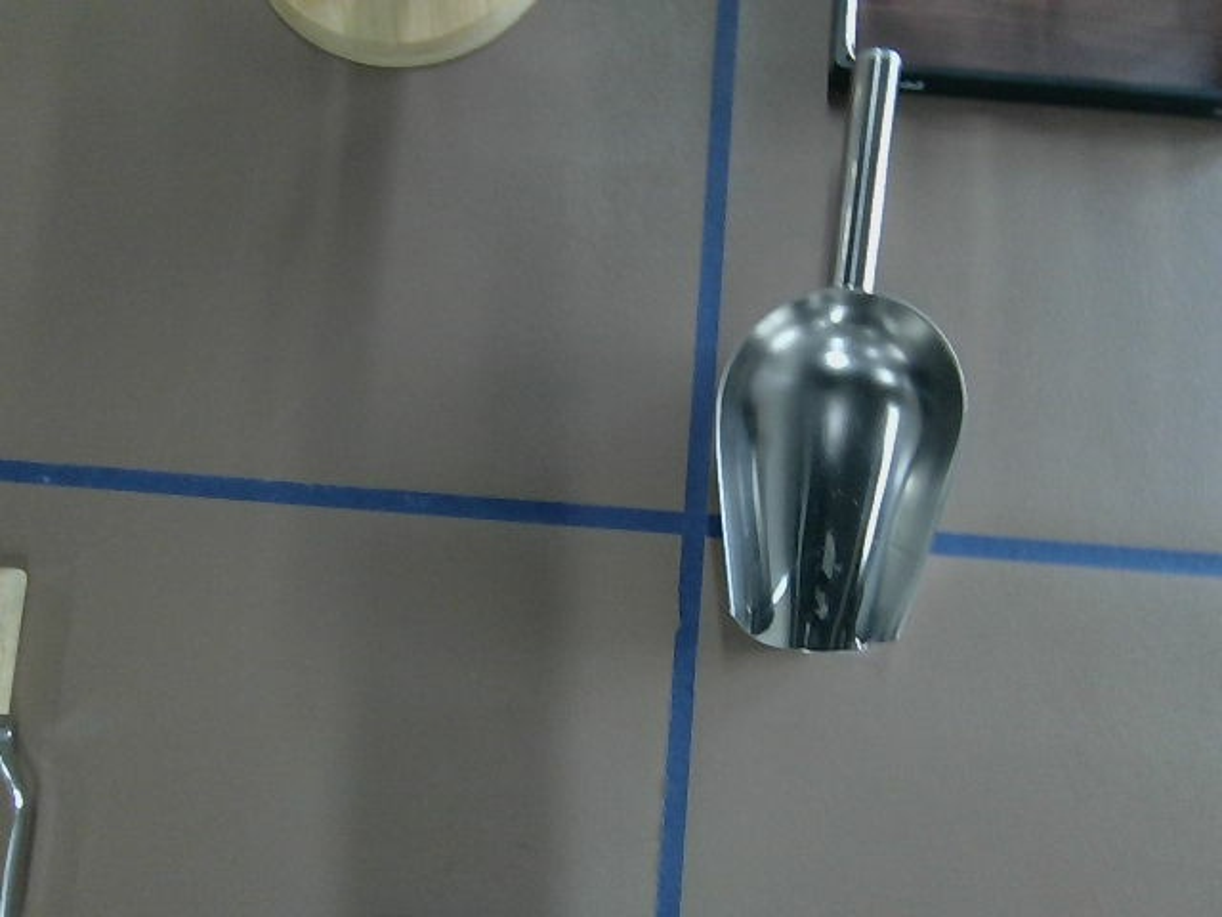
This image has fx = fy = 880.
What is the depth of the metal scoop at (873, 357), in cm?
34.2
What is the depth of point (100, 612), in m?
0.385
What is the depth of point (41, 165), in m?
0.410
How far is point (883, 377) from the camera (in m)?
0.350
